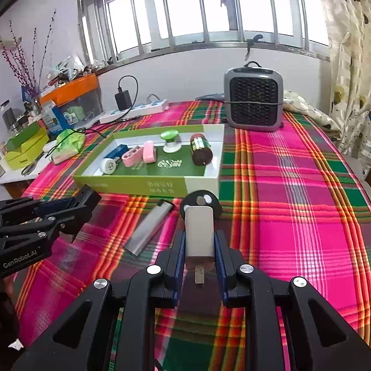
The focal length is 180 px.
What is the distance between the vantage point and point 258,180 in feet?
0.736

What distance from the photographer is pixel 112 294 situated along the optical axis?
2.53 inches

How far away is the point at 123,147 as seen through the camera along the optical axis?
330mm

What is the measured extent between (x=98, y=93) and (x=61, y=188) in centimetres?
63.0

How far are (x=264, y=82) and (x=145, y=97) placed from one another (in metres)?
0.593

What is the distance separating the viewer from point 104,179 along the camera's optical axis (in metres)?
0.235

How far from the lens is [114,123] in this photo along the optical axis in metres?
0.535

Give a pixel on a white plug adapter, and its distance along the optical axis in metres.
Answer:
(199,231), 0.113 metres

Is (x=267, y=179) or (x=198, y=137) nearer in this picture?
(x=267, y=179)

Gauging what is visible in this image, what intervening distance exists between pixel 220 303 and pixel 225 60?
73.7cm

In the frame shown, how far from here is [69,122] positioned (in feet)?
2.097

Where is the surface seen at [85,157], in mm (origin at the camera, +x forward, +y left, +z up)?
(379, 247, 70)

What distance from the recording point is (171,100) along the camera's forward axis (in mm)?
700

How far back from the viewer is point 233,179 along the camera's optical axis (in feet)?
0.768

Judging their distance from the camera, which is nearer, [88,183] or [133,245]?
[133,245]

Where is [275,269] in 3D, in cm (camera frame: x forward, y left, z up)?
(13.4, -8.2, -7.8)

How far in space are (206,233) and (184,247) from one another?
0.054 feet

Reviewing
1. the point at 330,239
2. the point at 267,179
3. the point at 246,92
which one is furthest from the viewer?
the point at 246,92
